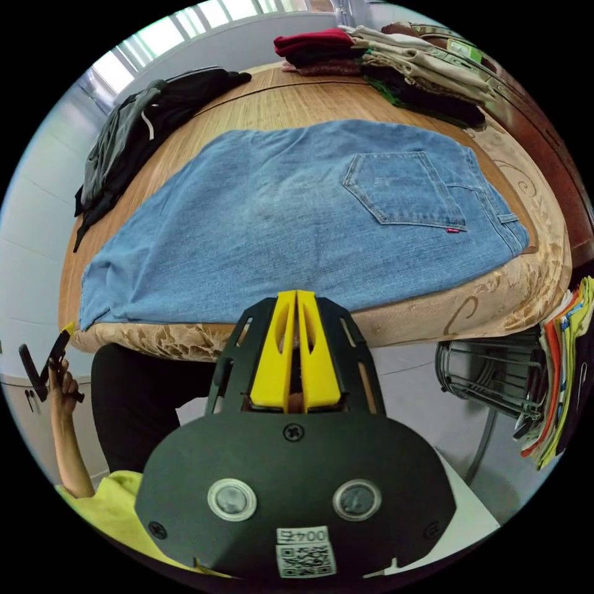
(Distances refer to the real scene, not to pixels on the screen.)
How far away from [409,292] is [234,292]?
0.571 ft

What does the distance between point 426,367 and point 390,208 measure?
2.463ft

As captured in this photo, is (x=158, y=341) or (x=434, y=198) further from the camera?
(x=158, y=341)

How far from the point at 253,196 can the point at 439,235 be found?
8.71 inches

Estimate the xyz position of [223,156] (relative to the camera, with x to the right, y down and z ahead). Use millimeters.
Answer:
(-110, -222, 196)

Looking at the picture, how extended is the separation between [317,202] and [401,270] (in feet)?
0.379

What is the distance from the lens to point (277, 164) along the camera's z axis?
0.191 metres

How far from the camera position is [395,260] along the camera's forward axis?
0.480 ft

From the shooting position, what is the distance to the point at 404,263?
0.145m

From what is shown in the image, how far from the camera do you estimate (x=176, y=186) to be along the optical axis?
0.223 m

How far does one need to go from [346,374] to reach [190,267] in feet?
0.704

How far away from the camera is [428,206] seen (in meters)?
0.145

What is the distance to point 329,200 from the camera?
0.173 m

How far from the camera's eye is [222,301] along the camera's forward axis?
178 mm

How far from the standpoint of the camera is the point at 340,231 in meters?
0.166

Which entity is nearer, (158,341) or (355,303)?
(355,303)

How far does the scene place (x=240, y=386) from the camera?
6.3 cm

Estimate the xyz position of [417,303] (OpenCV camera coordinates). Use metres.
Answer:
(0.128, 0.001, 0.155)

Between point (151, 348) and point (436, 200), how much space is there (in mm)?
483

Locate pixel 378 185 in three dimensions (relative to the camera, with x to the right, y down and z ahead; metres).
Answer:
(0.100, -0.139, 0.165)
